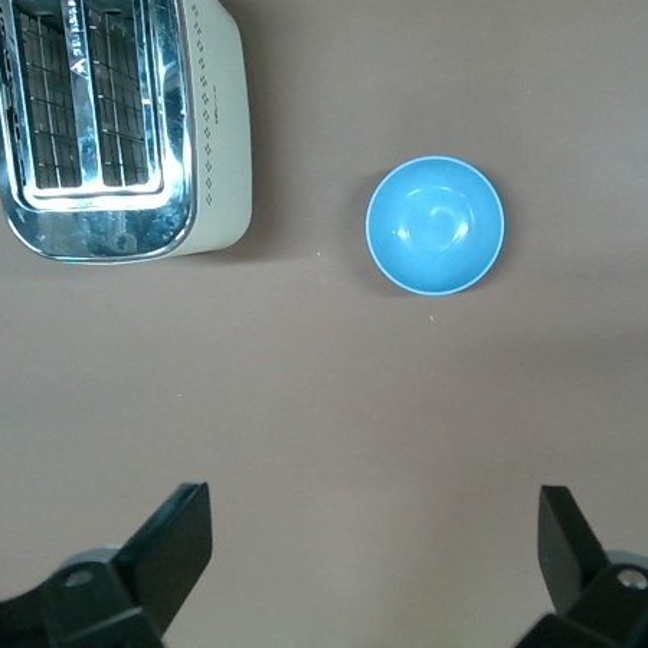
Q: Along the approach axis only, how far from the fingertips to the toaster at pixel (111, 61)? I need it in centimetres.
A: 29.7 centimetres
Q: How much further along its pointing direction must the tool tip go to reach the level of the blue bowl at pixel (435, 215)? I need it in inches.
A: 16.8 inches
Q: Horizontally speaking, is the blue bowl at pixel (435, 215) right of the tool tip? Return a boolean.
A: true
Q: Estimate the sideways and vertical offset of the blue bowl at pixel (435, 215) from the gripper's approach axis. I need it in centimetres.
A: 3.7 centimetres right; 12.2 centimetres up
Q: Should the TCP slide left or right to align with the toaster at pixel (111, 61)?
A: left
